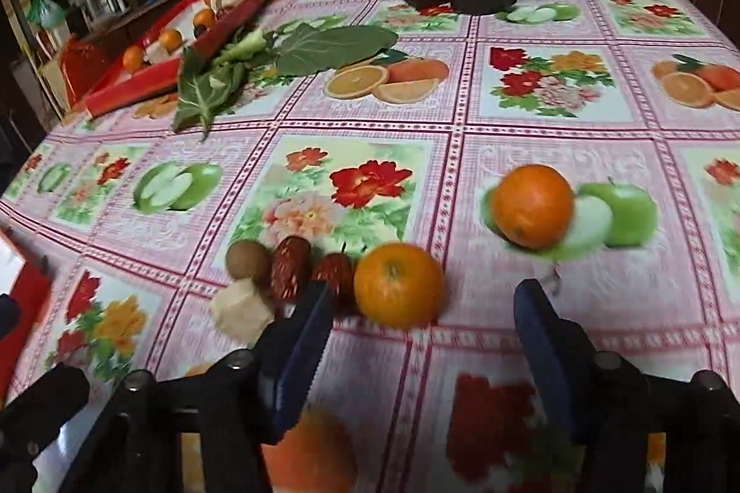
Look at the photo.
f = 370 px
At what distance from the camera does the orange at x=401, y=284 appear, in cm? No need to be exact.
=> 12 cm
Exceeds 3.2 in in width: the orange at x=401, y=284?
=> no
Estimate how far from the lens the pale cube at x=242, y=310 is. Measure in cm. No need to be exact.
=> 13 cm
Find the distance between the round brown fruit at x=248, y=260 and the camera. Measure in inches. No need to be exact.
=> 6 in
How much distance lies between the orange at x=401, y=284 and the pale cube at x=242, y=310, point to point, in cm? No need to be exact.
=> 6 cm
